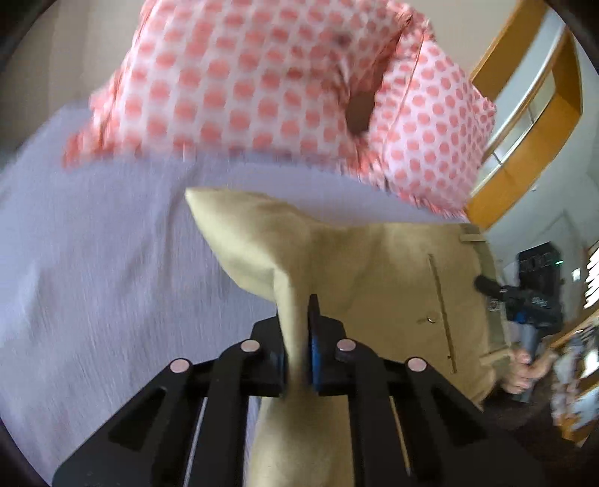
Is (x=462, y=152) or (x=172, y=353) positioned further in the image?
(x=462, y=152)

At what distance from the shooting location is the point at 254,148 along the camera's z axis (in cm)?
29.0

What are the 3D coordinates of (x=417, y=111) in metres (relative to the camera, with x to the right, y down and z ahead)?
(0.246, -0.274, 0.368)

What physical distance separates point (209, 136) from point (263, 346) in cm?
26.2

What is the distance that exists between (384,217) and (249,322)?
11.25 inches

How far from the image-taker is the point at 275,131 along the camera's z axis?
288mm

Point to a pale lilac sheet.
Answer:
[94, 270]

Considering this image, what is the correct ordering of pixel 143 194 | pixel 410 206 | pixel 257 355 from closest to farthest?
pixel 257 355, pixel 143 194, pixel 410 206

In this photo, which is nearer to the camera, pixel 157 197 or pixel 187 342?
pixel 187 342

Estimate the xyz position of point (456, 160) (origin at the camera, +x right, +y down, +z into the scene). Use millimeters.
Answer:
(356, -189, 403)

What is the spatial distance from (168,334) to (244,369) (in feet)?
0.344

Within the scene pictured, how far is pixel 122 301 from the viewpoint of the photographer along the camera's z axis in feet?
0.437

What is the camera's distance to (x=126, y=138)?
0.204 m

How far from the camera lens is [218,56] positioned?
0.201m

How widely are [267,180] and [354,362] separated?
10.11 inches

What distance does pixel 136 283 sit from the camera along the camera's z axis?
0.482 feet

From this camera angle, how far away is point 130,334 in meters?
0.123

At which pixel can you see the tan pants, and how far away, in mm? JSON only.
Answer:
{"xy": [359, 270], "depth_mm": 185}

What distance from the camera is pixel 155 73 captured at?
177 millimetres
